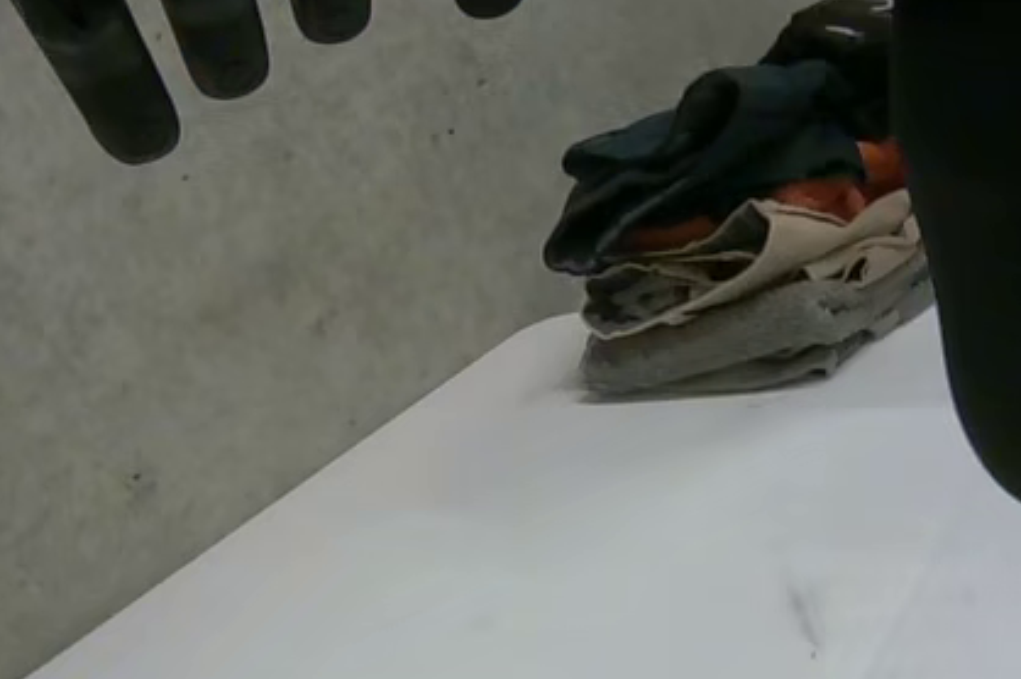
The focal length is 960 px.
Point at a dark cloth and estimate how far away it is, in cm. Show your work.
Pixel: (748, 130)
Endpoints: (567, 202), (838, 106)
Size in pixels = √((838 − 567)² + (202 − 106)²) = 288 px
Actual size ≈ 18.6 cm
Distance from the camera = focal length × actual size / size in pixels = 960 × 18.6 / 288 = 62.0 cm
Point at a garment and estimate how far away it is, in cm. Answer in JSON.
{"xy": [787, 333], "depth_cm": 55.2}
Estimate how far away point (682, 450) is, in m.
0.56
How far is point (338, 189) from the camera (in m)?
0.85
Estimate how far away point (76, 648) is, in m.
0.66
